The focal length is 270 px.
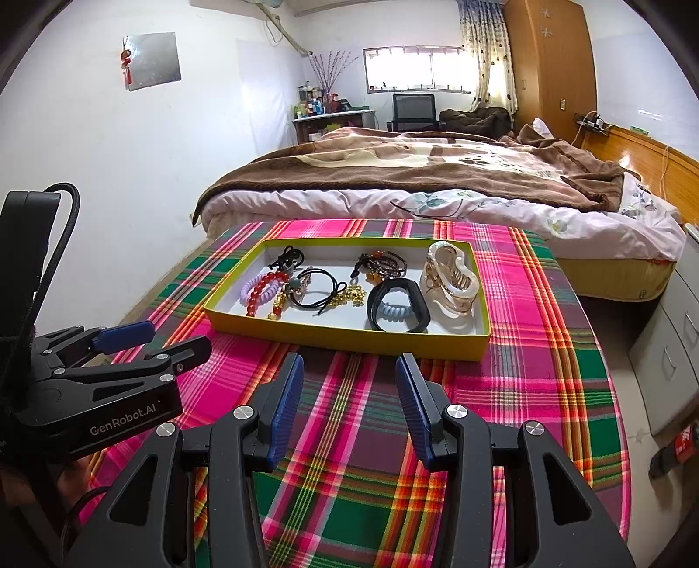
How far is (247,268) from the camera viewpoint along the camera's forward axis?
0.337 metres

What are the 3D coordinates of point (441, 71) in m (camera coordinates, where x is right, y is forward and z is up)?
(0.958, 1.919, 2.273)

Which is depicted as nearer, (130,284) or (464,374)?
(464,374)

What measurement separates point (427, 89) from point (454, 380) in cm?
294.1

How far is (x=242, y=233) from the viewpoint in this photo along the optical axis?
1.591 ft

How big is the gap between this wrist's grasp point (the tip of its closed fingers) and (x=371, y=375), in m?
0.094

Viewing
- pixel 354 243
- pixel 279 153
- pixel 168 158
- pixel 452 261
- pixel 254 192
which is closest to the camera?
pixel 452 261

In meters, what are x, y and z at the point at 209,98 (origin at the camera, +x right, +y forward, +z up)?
(-0.924, 1.268, 1.308)

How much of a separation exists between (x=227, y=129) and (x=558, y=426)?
2.135 m

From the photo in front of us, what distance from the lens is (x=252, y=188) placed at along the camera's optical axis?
0.798m

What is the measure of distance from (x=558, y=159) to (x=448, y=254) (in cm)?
151.7

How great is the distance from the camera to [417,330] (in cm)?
23.1

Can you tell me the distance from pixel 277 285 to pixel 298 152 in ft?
3.225

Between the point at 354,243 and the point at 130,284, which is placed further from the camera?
the point at 130,284

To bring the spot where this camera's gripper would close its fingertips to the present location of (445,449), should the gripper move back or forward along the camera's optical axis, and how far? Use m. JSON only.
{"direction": "back", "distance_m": 0.065}

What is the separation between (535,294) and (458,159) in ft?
3.295

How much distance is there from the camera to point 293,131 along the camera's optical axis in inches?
90.53

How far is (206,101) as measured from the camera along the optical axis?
4.125ft

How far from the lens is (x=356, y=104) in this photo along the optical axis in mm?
2346

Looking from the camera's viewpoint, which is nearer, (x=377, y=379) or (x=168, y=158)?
(x=377, y=379)

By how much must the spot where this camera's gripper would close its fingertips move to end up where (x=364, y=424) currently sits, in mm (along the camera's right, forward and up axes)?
(12, 52, -60)

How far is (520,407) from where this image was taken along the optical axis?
166mm

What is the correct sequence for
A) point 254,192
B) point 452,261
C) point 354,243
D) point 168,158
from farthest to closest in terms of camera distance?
point 168,158, point 254,192, point 354,243, point 452,261

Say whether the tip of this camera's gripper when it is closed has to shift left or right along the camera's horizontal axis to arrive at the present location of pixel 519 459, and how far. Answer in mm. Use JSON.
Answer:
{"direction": "right", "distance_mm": 50}

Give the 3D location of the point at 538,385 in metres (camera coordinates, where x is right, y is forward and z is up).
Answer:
(0.163, 0.176, -0.078)

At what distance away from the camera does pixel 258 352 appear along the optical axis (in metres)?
0.249

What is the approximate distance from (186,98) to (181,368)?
1.820 metres
